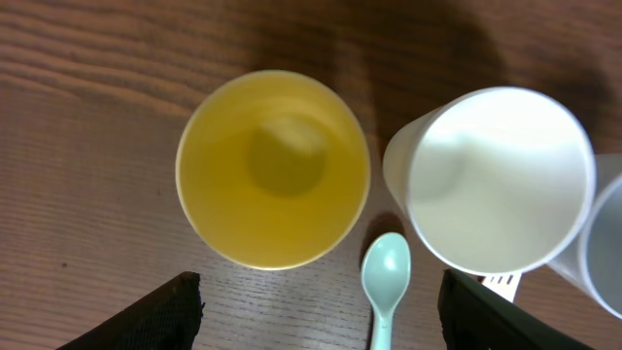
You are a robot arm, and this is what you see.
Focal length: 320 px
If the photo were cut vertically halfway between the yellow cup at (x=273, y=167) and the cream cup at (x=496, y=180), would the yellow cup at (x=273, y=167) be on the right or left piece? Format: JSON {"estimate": "left"}
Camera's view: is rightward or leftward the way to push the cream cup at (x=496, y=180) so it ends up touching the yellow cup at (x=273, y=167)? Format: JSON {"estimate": "leftward"}
